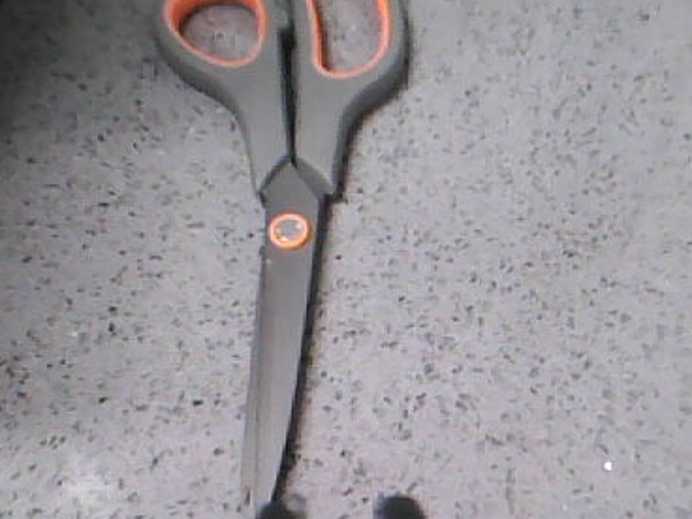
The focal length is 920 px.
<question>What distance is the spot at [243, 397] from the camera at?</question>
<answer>roughly 22.8 cm</answer>
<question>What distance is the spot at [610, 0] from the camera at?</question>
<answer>roughly 30.3 cm</answer>
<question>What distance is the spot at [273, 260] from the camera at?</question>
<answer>roughly 24.2 cm</answer>
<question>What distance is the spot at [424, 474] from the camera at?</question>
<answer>roughly 21.4 cm</answer>
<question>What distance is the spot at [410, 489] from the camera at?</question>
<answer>roughly 21.2 cm</answer>
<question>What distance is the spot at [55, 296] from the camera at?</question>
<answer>roughly 24.7 cm</answer>
